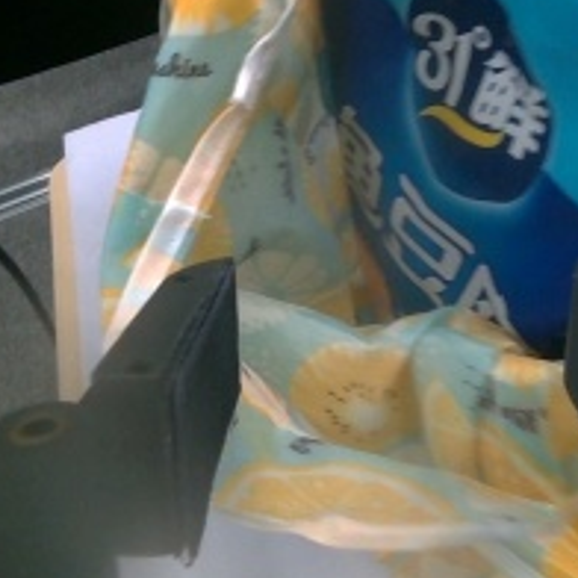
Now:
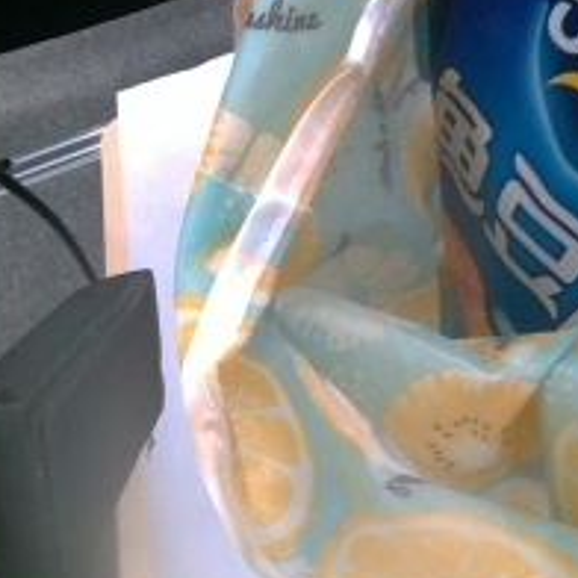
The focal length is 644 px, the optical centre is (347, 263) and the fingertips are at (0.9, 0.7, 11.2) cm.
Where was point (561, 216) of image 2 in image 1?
[438, 224]
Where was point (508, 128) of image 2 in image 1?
[393, 153]
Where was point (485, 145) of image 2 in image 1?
[378, 169]
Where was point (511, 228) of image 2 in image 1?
[402, 237]
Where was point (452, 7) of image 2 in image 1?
[345, 54]
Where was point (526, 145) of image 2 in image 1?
[408, 167]
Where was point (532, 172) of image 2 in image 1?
[413, 189]
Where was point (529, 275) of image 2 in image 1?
[419, 276]
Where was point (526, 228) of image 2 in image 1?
[413, 236]
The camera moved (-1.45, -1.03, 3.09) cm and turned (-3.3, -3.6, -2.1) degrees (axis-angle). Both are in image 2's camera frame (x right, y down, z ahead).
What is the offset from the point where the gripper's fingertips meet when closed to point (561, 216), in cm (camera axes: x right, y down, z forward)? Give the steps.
In image 1: (438, 224)
Lens distortion: small
With the camera's turn undone = (438, 224) rotated by (3.3, 3.6, 2.1) degrees = (482, 190)
Disparity in x = 482 - 561 = -79 px
Pixels from centre = 482 - 347 = 135 px
Depth = (focal length * move right - pixels from centre * move ahead) / disparity = (644 * (-1.45) - 135 * 3.09) / (-79) = (-933.8 - 417.15) / (-79) = -1350.95 / (-79) = 17.1 cm
Right of the camera = (x - centre x) * depth / focal length = (561 - 347) * 17.1 / 644 = 5.7 cm
Down from the camera = (y - centre y) * depth / focal length = (216 - 263) * 17.1 / 644 = -1.2 cm
From the fingertips = (right, down, depth) - fingertips = (5.7, -1.2, 17.1) - (0.9, 0.7, 11.2) = (4.8, -1.9, 5.9) cm
Would closing now pinch that exact spot? no
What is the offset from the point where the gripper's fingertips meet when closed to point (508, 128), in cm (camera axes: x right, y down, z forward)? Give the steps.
In image 1: (393, 153)
Lens distortion: small
With the camera's turn undone = (393, 153) rotated by (3.3, 3.6, 2.1) degrees = (439, 116)
Disparity in x = 439 - 508 = -69 px
Pixels from centre = 439 - 347 = 92 px
Depth = (focal length * move right - pixels from centre * move ahead) / disparity = (644 * (-1.45) - 92 * 3.09) / (-69) = (-933.8 - 284.28) / (-69) = -1218.08 / (-69) = 17.7 cm
Right of the camera = (x - centre x) * depth / focal length = (508 - 347) * 17.7 / 644 = 4.4 cm
Down from the camera = (y - centre y) * depth / focal length = (128 - 263) * 17.7 / 644 = -3.7 cm
From the fingertips = (right, down, depth) - fingertips = (4.4, -3.7, 17.7) - (0.9, 0.7, 11.2) = (3.5, -4.4, 6.5) cm
Would closing now pinch that exact spot? no
